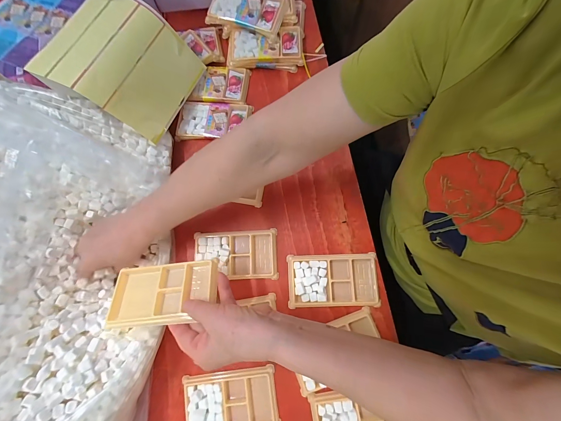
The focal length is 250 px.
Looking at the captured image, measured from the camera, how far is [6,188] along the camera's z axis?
12.64 inches

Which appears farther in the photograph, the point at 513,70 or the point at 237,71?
the point at 237,71

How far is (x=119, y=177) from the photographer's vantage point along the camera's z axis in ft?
1.324

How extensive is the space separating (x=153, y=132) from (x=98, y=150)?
8.5 centimetres

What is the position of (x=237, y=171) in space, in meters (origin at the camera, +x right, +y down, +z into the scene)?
(-0.050, -0.045, 0.292)

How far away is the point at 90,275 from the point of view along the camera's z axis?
377mm

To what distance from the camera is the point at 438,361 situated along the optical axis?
266 millimetres

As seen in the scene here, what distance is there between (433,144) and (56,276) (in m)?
0.535

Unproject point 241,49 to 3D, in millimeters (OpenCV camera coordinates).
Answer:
(-72, -298, 465)

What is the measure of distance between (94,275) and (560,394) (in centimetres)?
53.7

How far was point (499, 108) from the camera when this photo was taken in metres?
0.181

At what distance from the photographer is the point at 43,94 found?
0.381 metres

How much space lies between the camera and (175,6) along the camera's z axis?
503 millimetres

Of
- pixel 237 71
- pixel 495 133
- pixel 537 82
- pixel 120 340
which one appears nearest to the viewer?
pixel 537 82

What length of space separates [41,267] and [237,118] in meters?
0.379

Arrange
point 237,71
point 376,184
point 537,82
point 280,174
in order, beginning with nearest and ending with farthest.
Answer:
point 537,82 → point 280,174 → point 237,71 → point 376,184

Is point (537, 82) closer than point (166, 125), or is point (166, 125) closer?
point (537, 82)

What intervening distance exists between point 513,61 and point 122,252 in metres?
0.454

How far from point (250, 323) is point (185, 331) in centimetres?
9.4

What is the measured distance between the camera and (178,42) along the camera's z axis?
0.419 meters

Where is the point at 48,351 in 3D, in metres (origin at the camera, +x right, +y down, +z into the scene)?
(-0.286, 0.173, 0.309)

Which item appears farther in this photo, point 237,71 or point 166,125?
point 237,71

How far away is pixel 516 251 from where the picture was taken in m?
0.220
